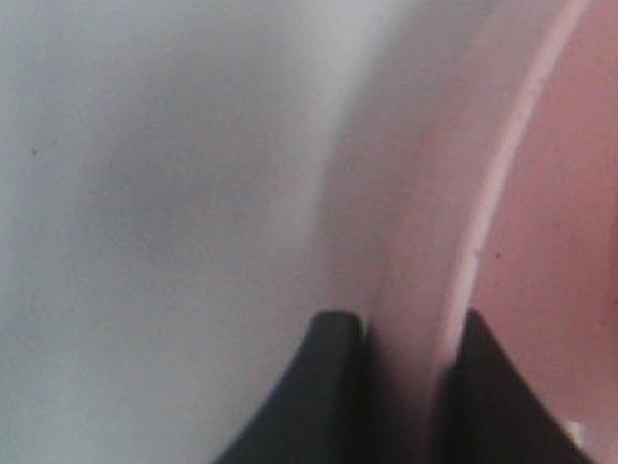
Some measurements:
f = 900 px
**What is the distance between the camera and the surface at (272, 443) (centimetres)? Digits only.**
8.8

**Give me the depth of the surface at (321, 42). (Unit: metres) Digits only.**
0.171

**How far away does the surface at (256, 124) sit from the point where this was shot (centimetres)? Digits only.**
16.5

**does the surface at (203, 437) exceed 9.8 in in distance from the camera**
no

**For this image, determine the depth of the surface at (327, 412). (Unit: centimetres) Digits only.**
9.4

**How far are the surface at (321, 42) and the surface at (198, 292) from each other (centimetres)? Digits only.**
5.2

